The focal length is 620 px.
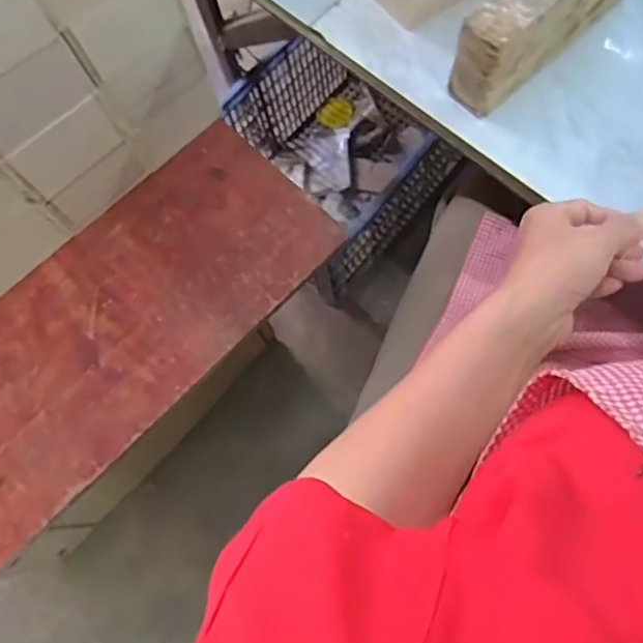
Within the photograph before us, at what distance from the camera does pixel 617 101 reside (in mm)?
515

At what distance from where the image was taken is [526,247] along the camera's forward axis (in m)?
0.380

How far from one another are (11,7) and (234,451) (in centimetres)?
82.8

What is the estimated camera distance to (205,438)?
1.149 metres

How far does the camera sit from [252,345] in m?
1.157

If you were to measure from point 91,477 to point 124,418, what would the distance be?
2.62 inches

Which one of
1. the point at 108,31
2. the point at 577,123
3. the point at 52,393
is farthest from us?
the point at 52,393

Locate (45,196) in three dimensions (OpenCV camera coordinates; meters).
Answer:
(-0.316, -0.148, 0.704)

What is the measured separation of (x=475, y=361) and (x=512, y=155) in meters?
0.236

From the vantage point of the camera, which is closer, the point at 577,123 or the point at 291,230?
the point at 577,123

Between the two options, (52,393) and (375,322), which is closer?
(52,393)

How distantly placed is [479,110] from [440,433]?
307 mm

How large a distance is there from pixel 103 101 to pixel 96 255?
198 mm

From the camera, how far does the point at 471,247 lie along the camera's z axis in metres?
0.583

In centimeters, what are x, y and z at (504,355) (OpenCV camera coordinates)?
(10.9, 1.7, 37.3)

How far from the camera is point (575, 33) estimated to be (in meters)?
0.516

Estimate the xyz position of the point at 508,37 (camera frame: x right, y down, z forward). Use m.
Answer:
(0.141, -0.213, 0.428)

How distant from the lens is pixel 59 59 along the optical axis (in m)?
0.577

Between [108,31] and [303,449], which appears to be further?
[303,449]

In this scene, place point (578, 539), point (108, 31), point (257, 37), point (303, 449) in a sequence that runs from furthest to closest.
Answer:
point (303, 449), point (257, 37), point (108, 31), point (578, 539)

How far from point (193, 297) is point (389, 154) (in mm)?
685

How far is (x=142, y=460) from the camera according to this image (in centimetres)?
111.4

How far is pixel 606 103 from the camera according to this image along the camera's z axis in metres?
0.519
